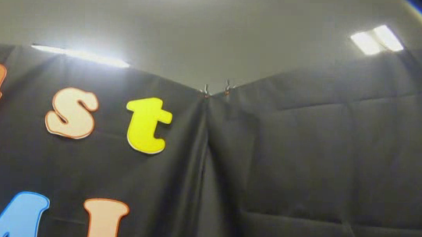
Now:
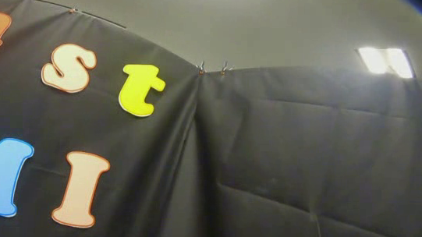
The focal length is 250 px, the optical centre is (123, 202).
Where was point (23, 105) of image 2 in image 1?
[33, 157]
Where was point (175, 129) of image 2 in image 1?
[190, 161]
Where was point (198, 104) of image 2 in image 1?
[209, 131]
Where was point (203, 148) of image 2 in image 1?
[221, 175]
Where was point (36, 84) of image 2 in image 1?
[42, 134]
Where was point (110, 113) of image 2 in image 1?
[121, 154]
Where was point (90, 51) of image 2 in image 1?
[89, 92]
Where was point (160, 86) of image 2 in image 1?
[167, 118]
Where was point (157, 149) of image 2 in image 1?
[176, 185]
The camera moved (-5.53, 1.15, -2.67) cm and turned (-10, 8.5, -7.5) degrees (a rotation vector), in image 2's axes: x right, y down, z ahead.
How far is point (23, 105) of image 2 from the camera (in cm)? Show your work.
Match in image 1: (33, 157)
Lens distortion: too large to triangulate
Estimated depth ≈ 74.5 cm
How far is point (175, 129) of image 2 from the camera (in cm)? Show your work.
Match in image 1: (190, 161)
Lens distortion: too large to triangulate
Estimated depth ≈ 99.9 cm
